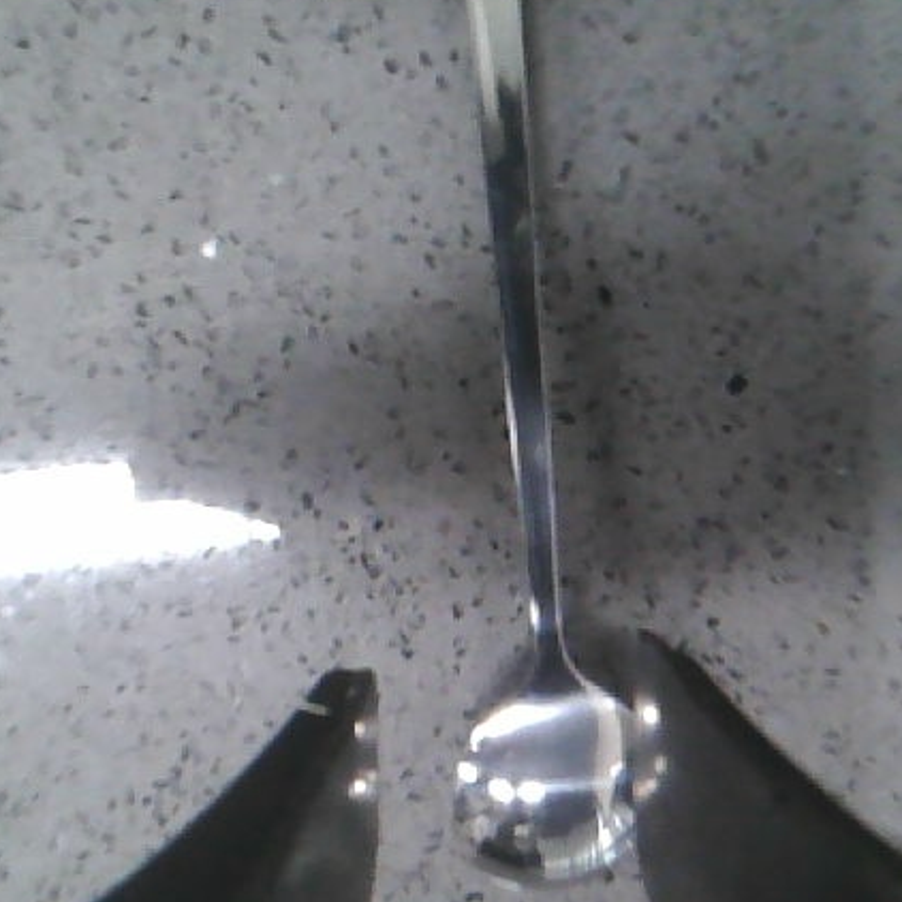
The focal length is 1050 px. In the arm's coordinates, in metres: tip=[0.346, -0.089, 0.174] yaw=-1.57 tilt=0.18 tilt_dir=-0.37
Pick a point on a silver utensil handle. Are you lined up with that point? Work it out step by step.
Silver utensil handle: at (503, 182)
Where the gripper would land: (491, 572)
Gap right in the picture ≈ 0.003 m
Gap up in the picture ≈ 0.064 m
Picture right, in the arm's axes = (cos(yaw), sin(yaw)) = (cos(-1.57), sin(-1.57)) = (0.001, -1.000)
Picture up, in the arm's axes = (-sin(yaw), cos(yaw)) = (1.000, 0.001)
Move = gap right × picture right + gap up × picture up = 0.003 × (0.001, -1.000) + 0.064 × (1.000, 0.001) = (0.064, -0.003) m
Target = tip + move = (0.346, -0.089) + (0.064, -0.003) = (0.410, -0.092) m
Length of the move = √(0.064² + (-0.003)²) = 0.064 m
Lined up (within 0.02 m)? 0.064 ≥ 0.02, so no
